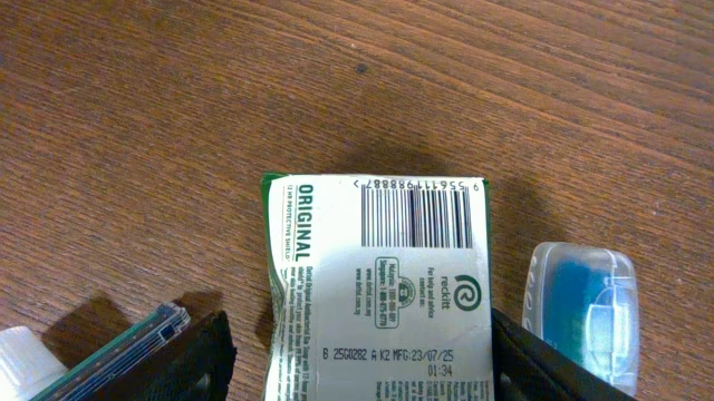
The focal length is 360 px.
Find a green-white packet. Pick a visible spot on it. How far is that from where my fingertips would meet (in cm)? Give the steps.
Where the fingertips would meet: pixel (354, 329), depth ≈ 9.5 cm
Green-white packet: pixel (377, 238), depth ≈ 8.5 cm
Ahead = object depth - fingertip depth = 8.5 - 9.5 = -1.0 cm
Right of the fingertips ≈ 0.6 cm
Down from the fingertips ≈ -2.5 cm
Total distance = √(ahead² + right² + down²) = √((-1.0)² + 0.6² + (-2.5)²) = 2.8 cm
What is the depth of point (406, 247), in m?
0.09
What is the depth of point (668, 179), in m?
0.12
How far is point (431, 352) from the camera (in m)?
0.08
